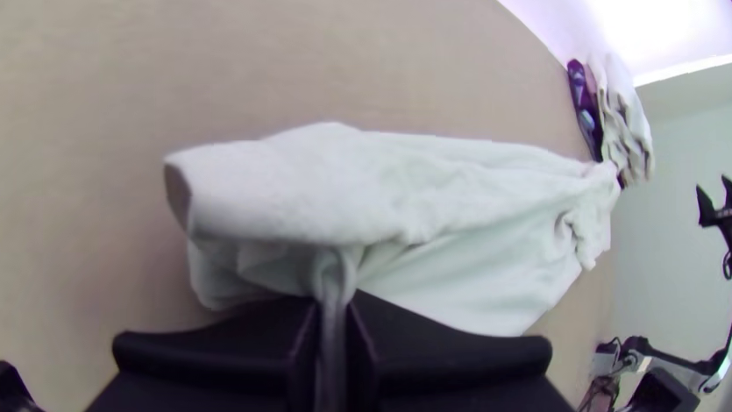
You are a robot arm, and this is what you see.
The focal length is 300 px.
The spot at pixel (233, 89) is how far from the camera?
A: 6.7 cm B: 11.8 cm
B

How far away does the spot at pixel (582, 123) sit from the point where this was shot?
A: 33.7 cm B: 49.1 cm
B

What's the distance from my viewpoint to the spot at pixel (458, 216)?
A: 16.6 cm B: 26.0 cm
A

camera to the spot at pixel (240, 67) distance pls
A: 8.1 cm B: 12.1 cm
B

Is it the case that the spot at pixel (383, 61) lies farther from the camera than the spot at pixel (217, 258)?
A: No B: Yes
B

Estimate the distance from the camera to the spot at pixel (469, 128).
A: 44.3 cm B: 21.8 cm
B

Taking depth into account, what's the distance between the spot at pixel (469, 128) and the spot at pixel (233, 89)?
A: 85.3 cm B: 17.0 cm C: 29.1 cm D: 49.8 cm
B

